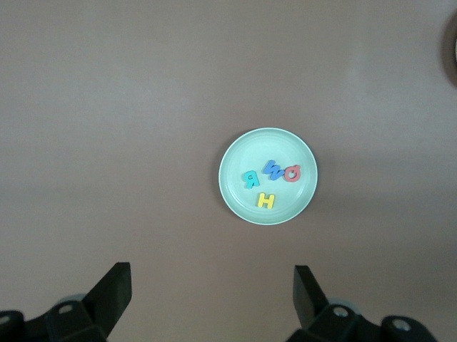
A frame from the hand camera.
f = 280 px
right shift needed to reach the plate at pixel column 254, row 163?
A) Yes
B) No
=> A) Yes
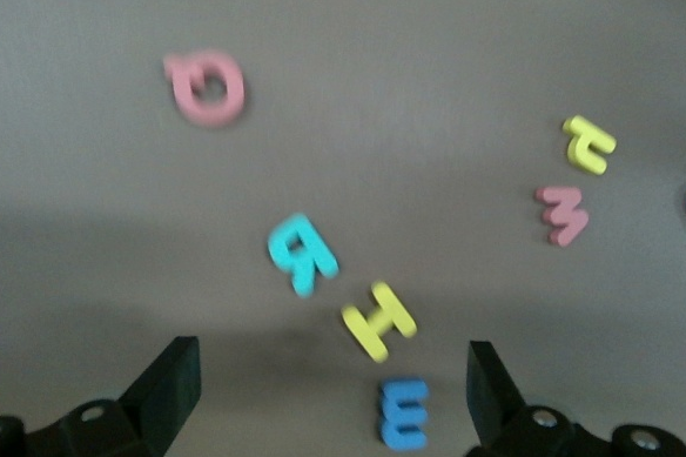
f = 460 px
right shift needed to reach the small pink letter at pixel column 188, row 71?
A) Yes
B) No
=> B) No
